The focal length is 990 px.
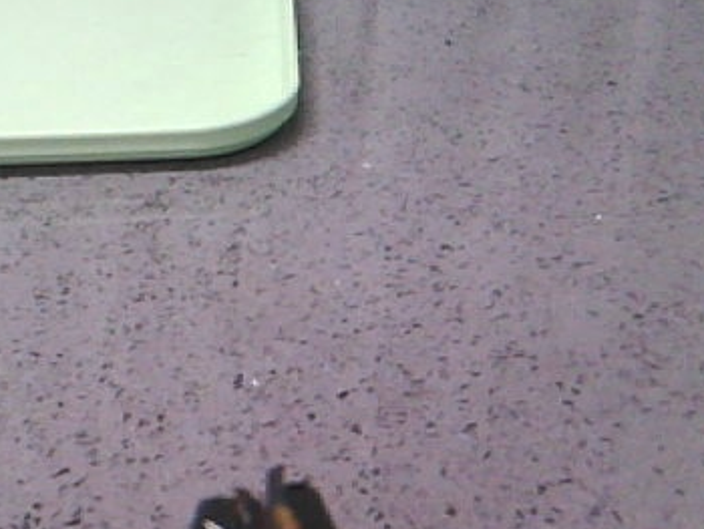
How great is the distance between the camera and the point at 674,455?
20.1 centimetres

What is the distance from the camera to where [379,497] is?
19.0cm

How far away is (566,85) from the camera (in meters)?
0.355

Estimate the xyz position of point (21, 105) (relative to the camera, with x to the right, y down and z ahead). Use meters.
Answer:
(-0.116, -0.056, 0.339)

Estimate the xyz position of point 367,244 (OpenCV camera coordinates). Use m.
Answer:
(0.004, -0.005, 0.267)

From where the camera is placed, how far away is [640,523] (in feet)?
0.610

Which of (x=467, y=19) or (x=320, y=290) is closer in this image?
(x=320, y=290)

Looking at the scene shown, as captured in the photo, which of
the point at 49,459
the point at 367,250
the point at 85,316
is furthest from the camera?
the point at 367,250

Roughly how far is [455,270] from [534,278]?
0.019 metres

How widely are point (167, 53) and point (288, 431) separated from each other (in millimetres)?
218

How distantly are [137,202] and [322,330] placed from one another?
0.278 feet

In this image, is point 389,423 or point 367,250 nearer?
point 389,423

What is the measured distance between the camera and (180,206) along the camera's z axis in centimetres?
28.5

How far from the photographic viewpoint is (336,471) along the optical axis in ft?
0.640

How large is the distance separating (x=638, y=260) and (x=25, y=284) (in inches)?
6.17

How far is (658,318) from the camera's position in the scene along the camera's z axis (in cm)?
24.0

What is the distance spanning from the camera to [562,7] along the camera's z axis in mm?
424

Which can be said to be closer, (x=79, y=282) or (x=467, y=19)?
(x=79, y=282)

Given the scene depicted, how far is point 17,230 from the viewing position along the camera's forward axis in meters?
0.273

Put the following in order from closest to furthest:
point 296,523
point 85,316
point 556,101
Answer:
point 296,523
point 85,316
point 556,101

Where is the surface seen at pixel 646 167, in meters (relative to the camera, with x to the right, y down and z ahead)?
(0.085, -0.028, 0.303)

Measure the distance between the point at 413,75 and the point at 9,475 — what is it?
8.80 inches

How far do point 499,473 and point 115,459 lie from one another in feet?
0.250
